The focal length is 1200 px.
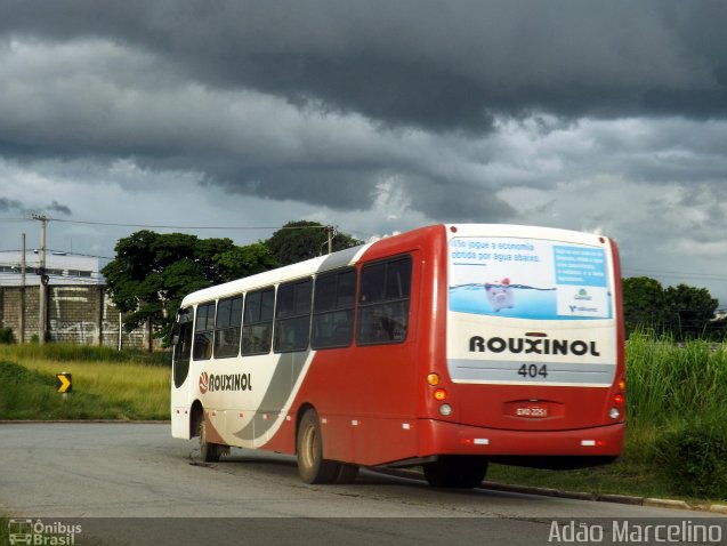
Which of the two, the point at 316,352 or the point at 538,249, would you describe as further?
the point at 316,352

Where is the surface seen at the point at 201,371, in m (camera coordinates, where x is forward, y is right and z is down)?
(22.74, -3.07, 1.87)

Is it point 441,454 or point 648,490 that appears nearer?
point 441,454

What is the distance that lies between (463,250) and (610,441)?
9.27ft

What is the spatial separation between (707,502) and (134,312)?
204 ft

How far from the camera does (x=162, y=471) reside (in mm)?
19595

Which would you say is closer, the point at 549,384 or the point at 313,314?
the point at 549,384

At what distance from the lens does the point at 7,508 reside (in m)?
13.4

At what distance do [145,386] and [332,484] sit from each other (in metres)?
34.9

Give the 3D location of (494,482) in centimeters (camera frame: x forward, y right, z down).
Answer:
(1759, 192, 307)

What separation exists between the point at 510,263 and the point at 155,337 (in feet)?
195

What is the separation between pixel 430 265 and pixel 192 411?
34.6ft

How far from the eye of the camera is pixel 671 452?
15.7m

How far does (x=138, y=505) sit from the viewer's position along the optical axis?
13790 mm

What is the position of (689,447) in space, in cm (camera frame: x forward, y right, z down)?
(1529, 416, 222)

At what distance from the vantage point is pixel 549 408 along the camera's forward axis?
45.5ft

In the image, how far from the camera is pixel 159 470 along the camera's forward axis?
783 inches

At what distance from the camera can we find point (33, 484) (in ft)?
54.3

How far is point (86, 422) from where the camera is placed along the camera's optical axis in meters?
42.1

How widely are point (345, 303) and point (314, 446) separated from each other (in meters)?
2.27

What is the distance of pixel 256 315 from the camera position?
19.6m
